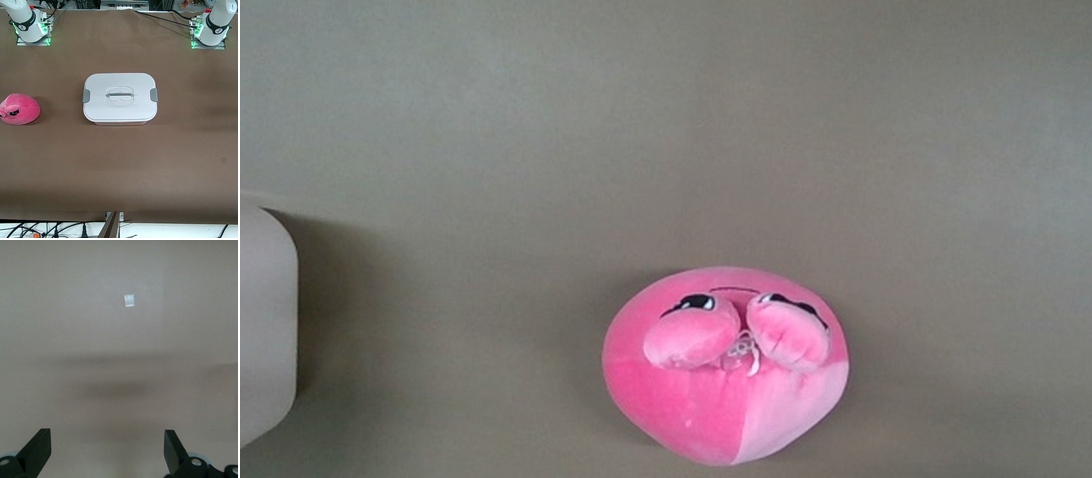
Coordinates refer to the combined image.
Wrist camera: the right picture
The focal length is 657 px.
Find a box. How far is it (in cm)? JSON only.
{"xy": [240, 335], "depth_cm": 45.1}
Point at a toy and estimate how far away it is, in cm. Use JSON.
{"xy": [726, 369], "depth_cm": 40.9}
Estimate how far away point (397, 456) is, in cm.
57.1
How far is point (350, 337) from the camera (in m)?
0.552
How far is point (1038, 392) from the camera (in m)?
0.578
